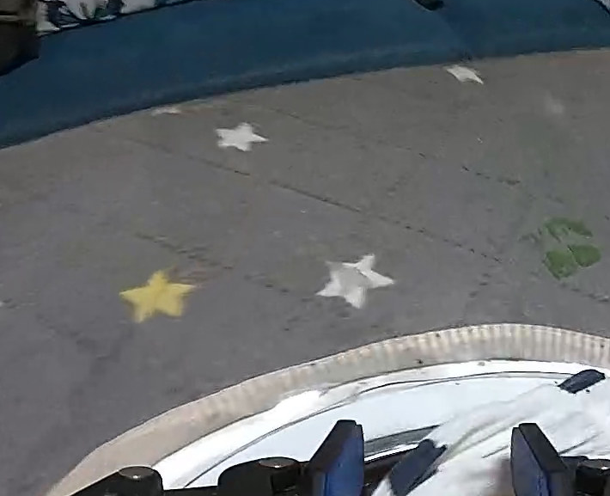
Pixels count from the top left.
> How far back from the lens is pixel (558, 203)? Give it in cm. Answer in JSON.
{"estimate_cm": 26}
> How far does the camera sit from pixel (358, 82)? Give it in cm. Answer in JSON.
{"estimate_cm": 35}
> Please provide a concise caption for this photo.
A gripper is positioned over a white object with a curved beige rim, near a grey surface decorated with stars.
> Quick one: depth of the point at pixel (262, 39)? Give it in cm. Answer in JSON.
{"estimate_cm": 120}
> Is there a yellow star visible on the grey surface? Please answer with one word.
Yes
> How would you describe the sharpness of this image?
The image is somewhat soft, with limited fine detail.
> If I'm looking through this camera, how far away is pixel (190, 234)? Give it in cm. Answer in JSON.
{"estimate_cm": 26}
